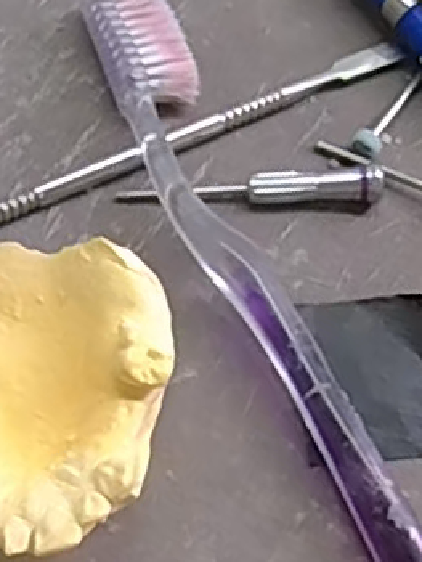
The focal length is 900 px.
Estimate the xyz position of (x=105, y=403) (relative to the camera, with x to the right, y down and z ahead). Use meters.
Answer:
(-0.020, 0.023, 0.168)

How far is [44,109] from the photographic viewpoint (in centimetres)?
21.4

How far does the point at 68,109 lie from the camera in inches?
8.42

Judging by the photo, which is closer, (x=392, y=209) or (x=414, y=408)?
(x=414, y=408)

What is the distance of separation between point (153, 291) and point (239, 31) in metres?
0.086

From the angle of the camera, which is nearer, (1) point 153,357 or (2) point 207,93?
(1) point 153,357

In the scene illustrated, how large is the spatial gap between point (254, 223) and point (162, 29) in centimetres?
5.1

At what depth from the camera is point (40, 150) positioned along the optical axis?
0.209 m

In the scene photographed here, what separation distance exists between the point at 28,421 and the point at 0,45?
9.5cm

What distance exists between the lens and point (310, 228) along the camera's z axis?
20.4cm

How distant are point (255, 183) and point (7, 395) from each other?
71 mm

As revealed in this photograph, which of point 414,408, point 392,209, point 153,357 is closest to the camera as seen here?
point 153,357

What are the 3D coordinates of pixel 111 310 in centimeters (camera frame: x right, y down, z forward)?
(-1.9, 0.6, 17.2)

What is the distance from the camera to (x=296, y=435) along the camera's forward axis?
183 millimetres

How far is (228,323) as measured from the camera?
193 mm

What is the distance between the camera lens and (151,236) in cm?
20.1

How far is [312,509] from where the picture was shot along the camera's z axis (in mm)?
178

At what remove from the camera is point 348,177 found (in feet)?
0.662

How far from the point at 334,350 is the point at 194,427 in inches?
1.33

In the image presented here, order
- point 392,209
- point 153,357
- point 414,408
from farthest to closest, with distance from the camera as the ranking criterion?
point 392,209, point 414,408, point 153,357

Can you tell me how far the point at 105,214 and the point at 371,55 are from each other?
0.252 feet

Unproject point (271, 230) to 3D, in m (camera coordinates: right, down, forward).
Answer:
(0.014, -0.011, 0.203)
